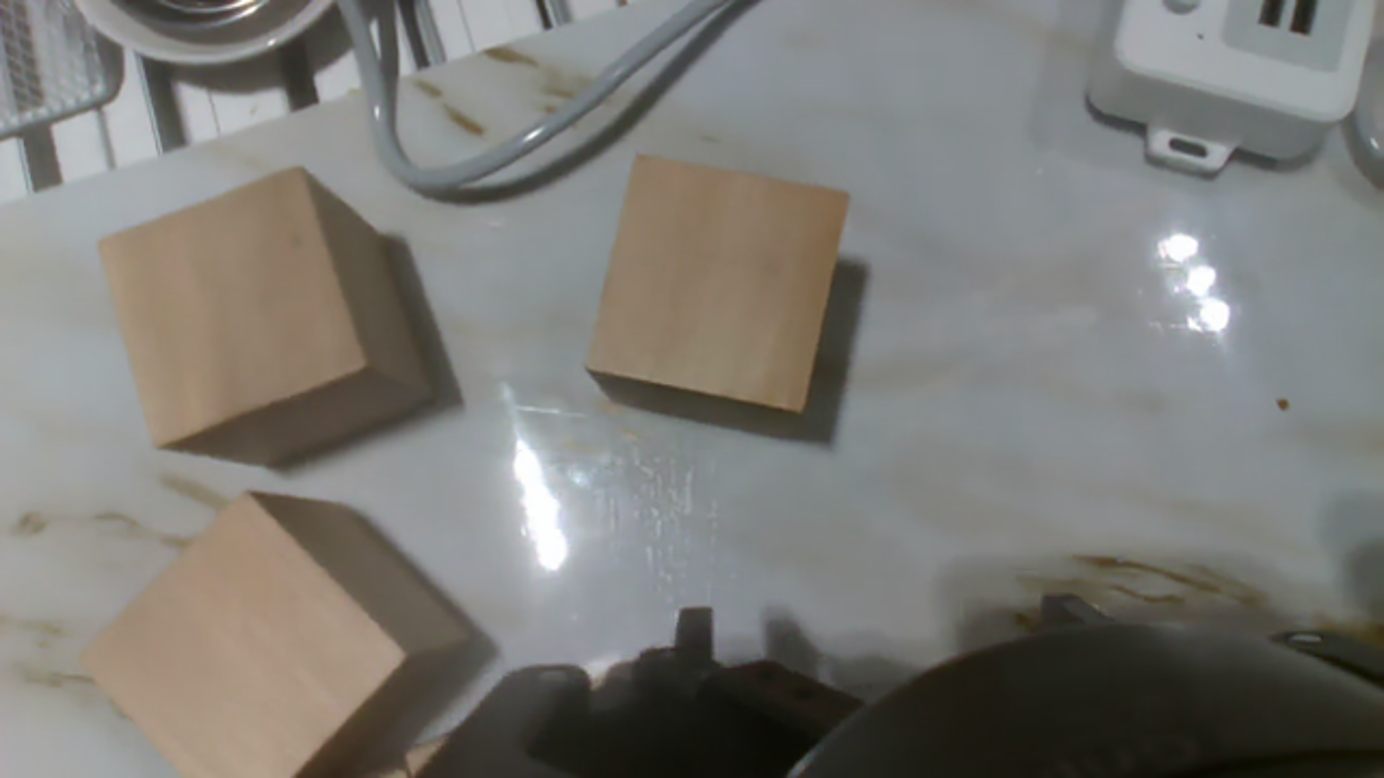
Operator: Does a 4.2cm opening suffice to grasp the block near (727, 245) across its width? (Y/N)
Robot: N.
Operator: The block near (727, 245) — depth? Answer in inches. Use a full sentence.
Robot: Seen from the camera, the block near (727, 245) lies at a depth of 10.0in.
